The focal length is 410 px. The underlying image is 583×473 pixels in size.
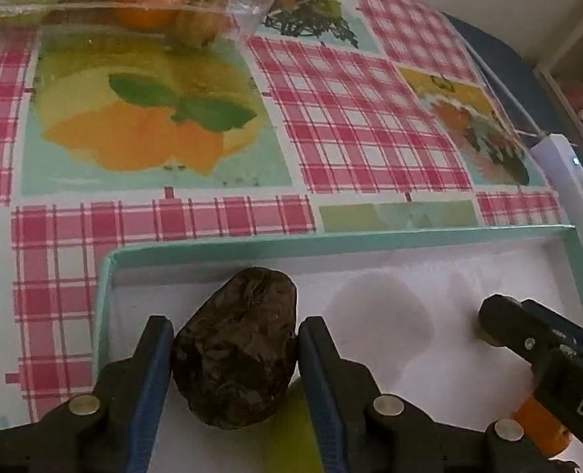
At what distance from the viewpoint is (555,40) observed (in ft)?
1.553

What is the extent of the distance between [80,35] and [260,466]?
21.6 centimetres

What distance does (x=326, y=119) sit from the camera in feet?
0.698

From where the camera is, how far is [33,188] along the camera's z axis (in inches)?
5.17

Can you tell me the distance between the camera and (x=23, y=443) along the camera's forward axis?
0.199 feet

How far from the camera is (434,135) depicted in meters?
0.249

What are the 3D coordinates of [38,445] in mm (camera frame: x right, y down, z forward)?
(-43, 39, 57)

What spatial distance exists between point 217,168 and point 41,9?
111 mm

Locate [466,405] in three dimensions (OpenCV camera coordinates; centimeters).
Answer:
(8.7, 8.1, 17.6)

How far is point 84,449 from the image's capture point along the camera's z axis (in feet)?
0.204

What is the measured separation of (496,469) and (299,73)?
0.721 feet

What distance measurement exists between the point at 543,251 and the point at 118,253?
0.270 meters

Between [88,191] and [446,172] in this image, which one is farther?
[446,172]

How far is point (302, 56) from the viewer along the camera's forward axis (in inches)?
9.65

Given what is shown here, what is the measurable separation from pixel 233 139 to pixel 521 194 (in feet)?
0.706

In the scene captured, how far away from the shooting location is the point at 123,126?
0.160 metres

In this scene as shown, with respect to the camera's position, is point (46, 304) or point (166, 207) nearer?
point (46, 304)

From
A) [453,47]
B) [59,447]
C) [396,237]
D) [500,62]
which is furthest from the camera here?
[500,62]

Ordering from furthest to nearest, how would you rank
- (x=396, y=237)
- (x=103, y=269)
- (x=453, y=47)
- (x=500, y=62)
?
(x=500, y=62), (x=453, y=47), (x=396, y=237), (x=103, y=269)

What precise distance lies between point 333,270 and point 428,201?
81mm

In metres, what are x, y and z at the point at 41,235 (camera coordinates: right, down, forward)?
(-0.089, 0.000, 0.128)

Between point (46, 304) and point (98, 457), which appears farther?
point (46, 304)

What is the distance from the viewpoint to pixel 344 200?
0.191m
